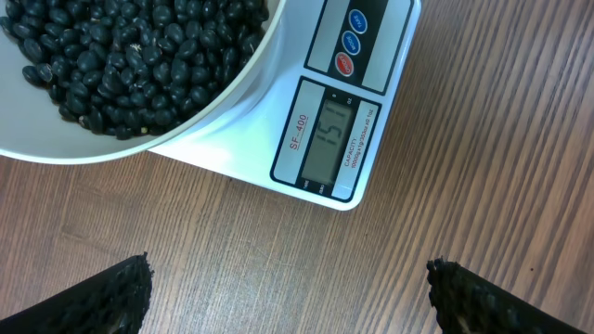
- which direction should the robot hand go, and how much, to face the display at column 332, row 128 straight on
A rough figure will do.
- right: 2 centimeters / up: 1 centimeter
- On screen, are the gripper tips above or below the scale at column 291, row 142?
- below
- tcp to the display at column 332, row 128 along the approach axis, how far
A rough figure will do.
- about 11 centimeters
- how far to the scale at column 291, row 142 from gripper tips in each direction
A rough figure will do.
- left: 0 centimeters / up: 0 centimeters / forward: 11 centimeters
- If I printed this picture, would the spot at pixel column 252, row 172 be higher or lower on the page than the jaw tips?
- higher
